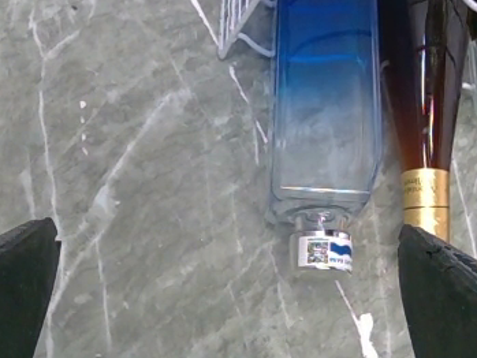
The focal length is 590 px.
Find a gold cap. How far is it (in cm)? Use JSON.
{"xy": [427, 181], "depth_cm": 37.1}
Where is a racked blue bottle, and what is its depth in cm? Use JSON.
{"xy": [325, 119], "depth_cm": 32.0}
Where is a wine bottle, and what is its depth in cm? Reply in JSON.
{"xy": [423, 7], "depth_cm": 39.1}
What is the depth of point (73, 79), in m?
0.35
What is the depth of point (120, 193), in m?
0.34
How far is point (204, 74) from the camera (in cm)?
38.7
